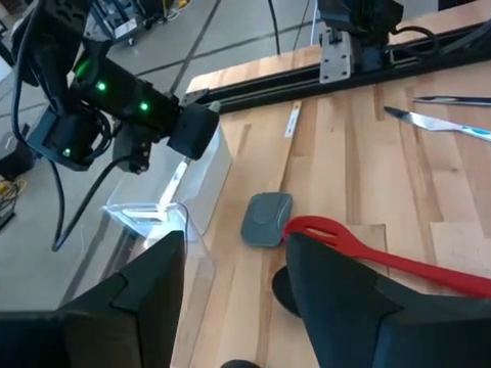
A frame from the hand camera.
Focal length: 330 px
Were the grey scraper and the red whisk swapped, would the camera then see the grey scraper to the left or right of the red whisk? right
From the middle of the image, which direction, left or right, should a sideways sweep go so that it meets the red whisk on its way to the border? right
